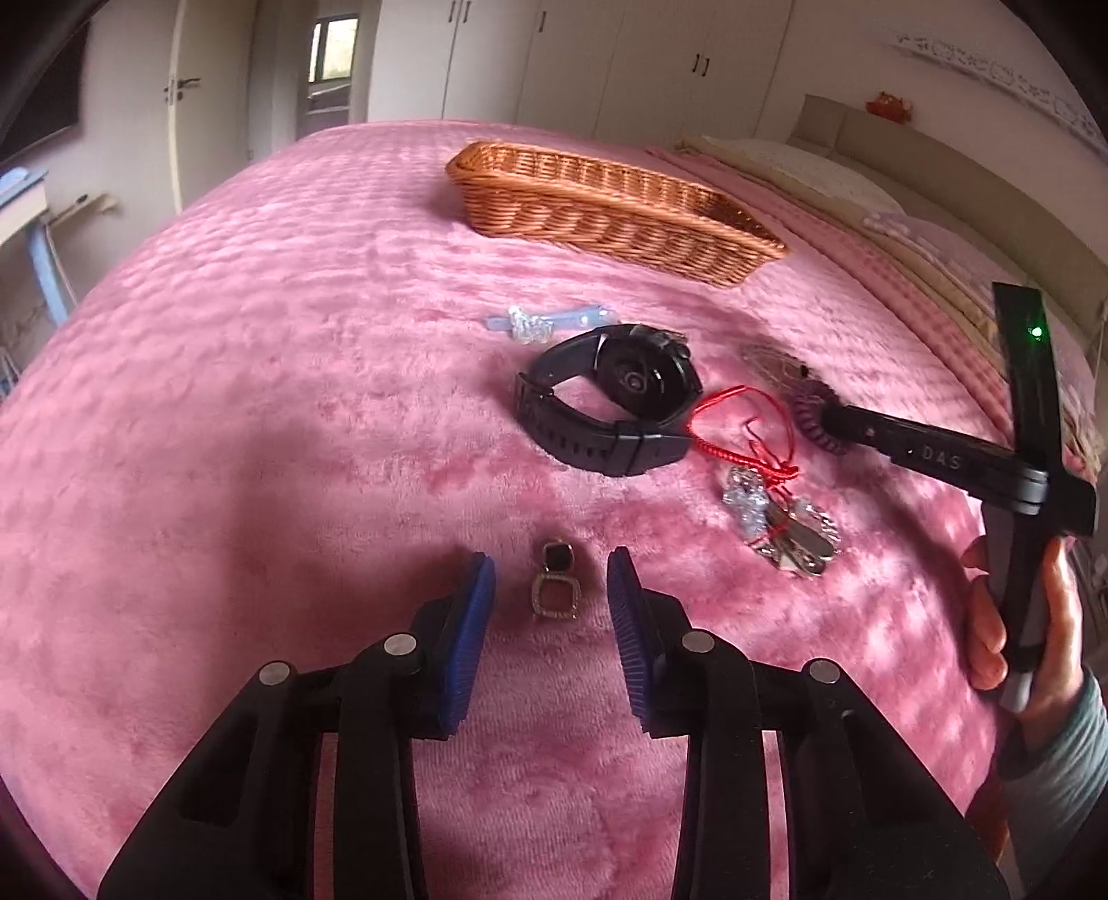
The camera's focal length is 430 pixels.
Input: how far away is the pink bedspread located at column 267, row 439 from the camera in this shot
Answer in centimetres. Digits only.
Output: 13.9
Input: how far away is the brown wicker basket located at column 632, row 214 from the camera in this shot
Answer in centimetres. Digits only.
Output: 27.5
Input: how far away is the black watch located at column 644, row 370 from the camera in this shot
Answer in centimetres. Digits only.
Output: 17.5
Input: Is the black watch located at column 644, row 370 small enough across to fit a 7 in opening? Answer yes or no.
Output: yes
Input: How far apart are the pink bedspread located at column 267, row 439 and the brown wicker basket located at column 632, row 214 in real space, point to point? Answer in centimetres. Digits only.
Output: 27.8
